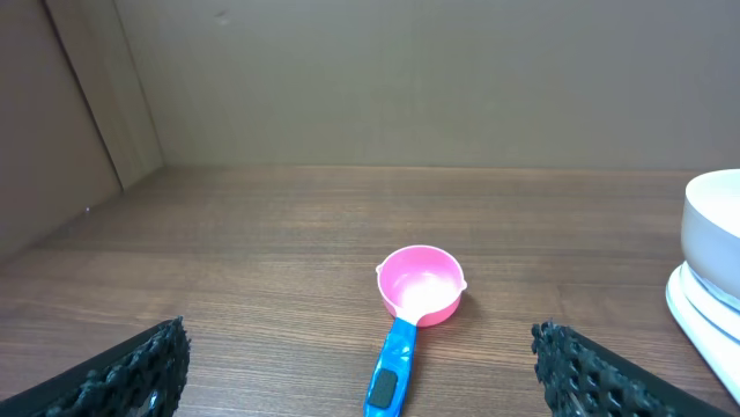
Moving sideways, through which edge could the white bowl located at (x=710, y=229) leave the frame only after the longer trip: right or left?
left

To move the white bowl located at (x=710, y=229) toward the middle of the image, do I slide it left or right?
left

